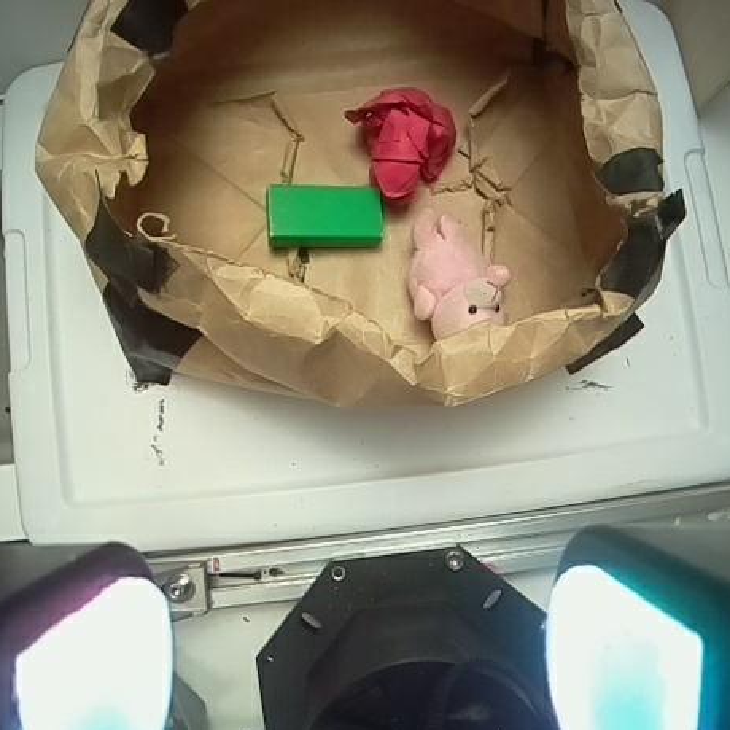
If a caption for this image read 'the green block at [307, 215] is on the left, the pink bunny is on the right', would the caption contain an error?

No

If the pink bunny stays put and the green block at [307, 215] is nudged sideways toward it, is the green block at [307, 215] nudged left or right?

Right

